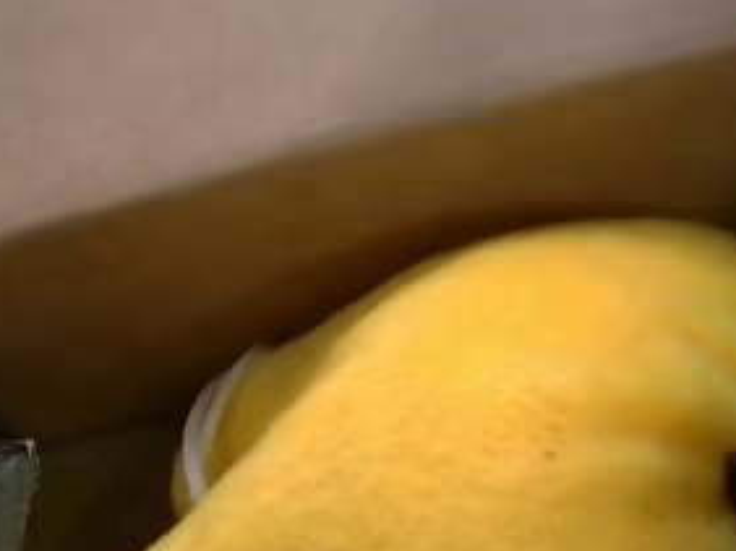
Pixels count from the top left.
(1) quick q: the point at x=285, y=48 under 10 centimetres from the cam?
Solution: no
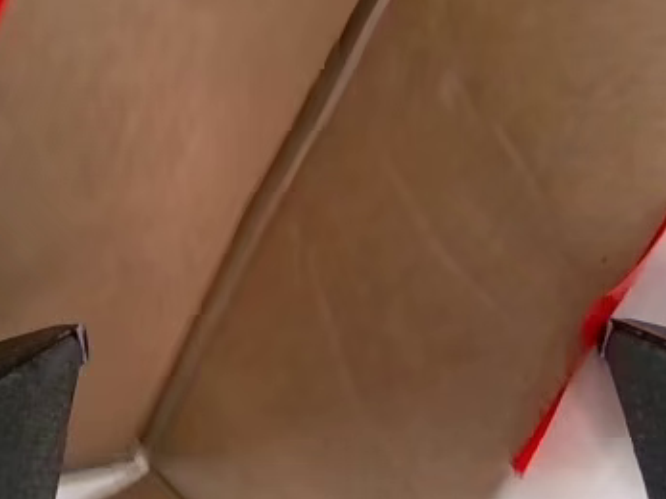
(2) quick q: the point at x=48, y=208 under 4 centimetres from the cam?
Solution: no
